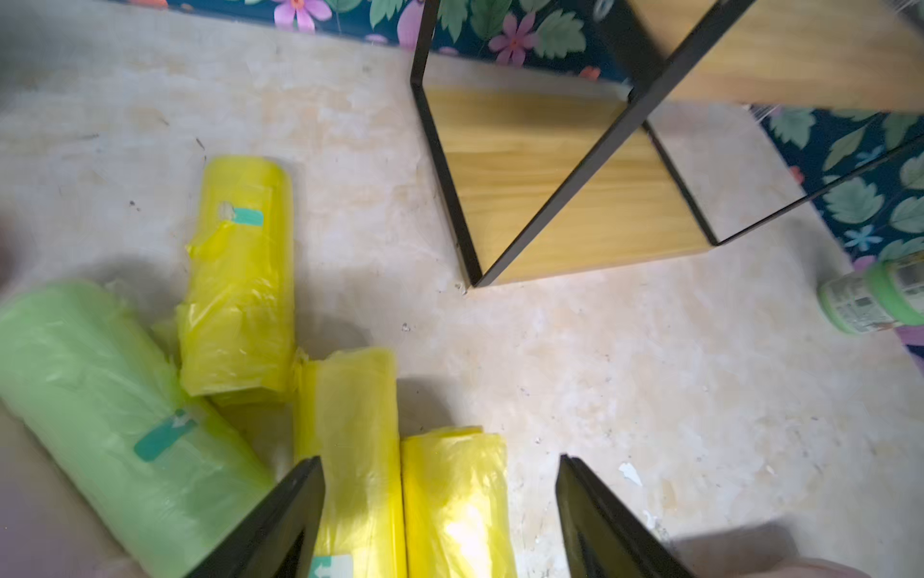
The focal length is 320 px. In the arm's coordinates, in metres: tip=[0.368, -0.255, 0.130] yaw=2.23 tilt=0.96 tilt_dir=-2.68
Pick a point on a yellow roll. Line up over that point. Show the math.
Yellow roll: pixel (454, 460)
Where the gripper would land: (405, 470)
Offset right in the image: about 0.022 m
Offset up in the image: about 0.003 m
Image right, in the arm's axes = (cos(yaw), sin(yaw)) = (cos(2.23), sin(2.23)) = (-0.612, 0.790)
Image up, in the arm's axes = (-sin(yaw), cos(yaw)) = (-0.790, -0.612)
Move = offset right * image right + offset up * image up = 0.022 * (-0.612, 0.790) + 0.003 * (-0.790, -0.612) = (-0.016, 0.016) m
New position = tip + move = (0.368, -0.255) + (-0.016, 0.016) = (0.352, -0.239) m
Length of the move = sqrt((-0.016)^2 + 0.016^2) = 0.023 m
Lined up already (within 0.02 m)? 0.023 >= 0.02, so no
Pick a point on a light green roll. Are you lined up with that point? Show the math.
Light green roll: pixel (168, 474)
Where the gripper would land: (405, 470)
Offset right in the image: about -0.098 m
Offset up in the image: about -0.001 m
Image right, in the arm's axes = (cos(yaw), sin(yaw)) = (cos(2.23), sin(2.23)) = (-0.612, 0.790)
Image up, in the arm's axes = (-sin(yaw), cos(yaw)) = (-0.790, -0.612)
Move = offset right * image right + offset up * image up = -0.098 * (-0.612, 0.790) + (-0.001) * (-0.790, -0.612) = (0.061, -0.077) m
New position = tip + move = (0.368, -0.255) + (0.061, -0.077) = (0.429, -0.332) m
Length of the move = sqrt(0.061^2 + (-0.077)^2) = 0.098 m
Lined up (within 0.02 m)? 0.098 >= 0.02, so no
